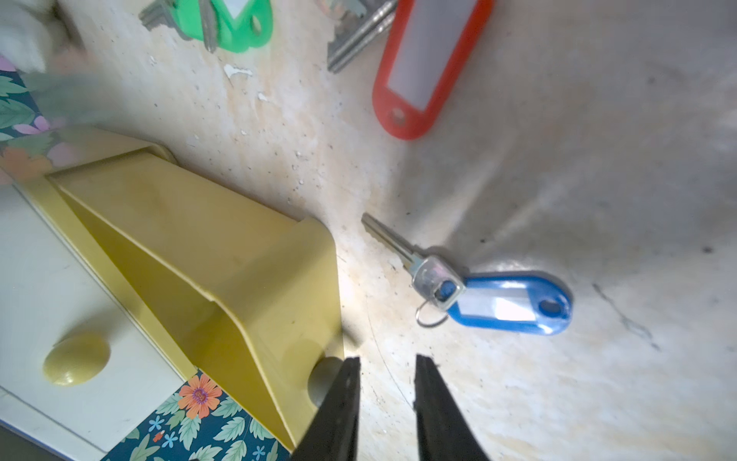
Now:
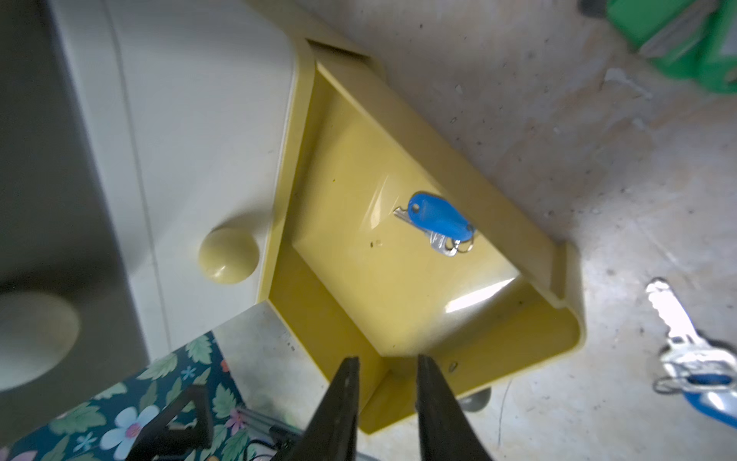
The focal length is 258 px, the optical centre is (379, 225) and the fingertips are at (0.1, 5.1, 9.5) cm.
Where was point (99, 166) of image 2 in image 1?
out of view
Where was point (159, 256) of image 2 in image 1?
[7, 386]
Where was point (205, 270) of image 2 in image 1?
[53, 381]
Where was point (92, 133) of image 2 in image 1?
out of view
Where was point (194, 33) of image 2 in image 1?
out of view
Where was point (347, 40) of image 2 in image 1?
[138, 140]
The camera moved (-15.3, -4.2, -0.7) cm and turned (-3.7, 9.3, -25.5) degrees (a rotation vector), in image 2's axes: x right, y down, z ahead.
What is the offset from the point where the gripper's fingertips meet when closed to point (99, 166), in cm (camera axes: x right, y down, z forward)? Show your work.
Same point in image 1: out of view, so can't triangulate
Depth by eye: about 8.6 cm
Right of the camera: about -9.4 cm
Down from the camera: about -1.8 cm
From the fingertips = (right, down, depth) - fingertips = (-9.4, -1.8, 8.6) - (0.1, 5.1, 9.5) = (-9.5, -6.9, -0.9) cm
Would closing now pinch that exact spot? no
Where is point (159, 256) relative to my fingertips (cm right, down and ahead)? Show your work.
Same point in image 1: (7, 386)
Lens distortion: small
Corrected for the turn = (7, 386) rotated by (3.7, -9.3, 25.5) degrees = (-200, 175)
Parallax in x = -200 - 159 = -359 px
Pixels from centre = -200 - 379 = -579 px
Depth = (focal length * move right - pixels from centre * move ahead) / parallax = (258 * (-15.3) - (-579) * (-0.7)) / (-359) = (-3947.4 - 405.3) / (-359) = -4352.7 / (-359) = 12.1 cm
Right of the camera = (x - centre x) * depth / focal length = (159 - 379) * 12.1 / 258 = -10.3 cm
Down from the camera = (y - centre y) * depth / focal length = (256 - 225) * 12.1 / 258 = 1.5 cm
From the fingertips = (right, down, depth) - fingertips = (-10.3, 1.5, 12.1) - (0.1, 5.1, 9.5) = (-10.4, -3.6, 2.6) cm
Would closing now pinch that exact spot? no
